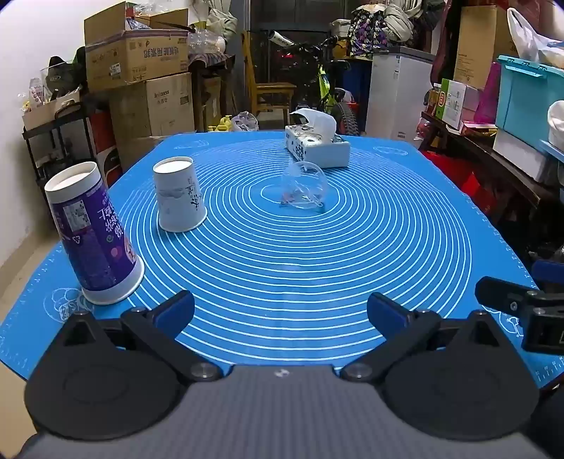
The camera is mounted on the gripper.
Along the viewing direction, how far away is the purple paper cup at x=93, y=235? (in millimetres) 182 millimeters
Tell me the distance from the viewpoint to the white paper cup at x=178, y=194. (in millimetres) 289 millimeters
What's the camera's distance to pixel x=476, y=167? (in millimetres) 867 millimeters
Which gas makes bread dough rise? carbon dioxide
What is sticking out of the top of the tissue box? a white tissue
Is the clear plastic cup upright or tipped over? tipped over on its side
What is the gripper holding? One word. nothing
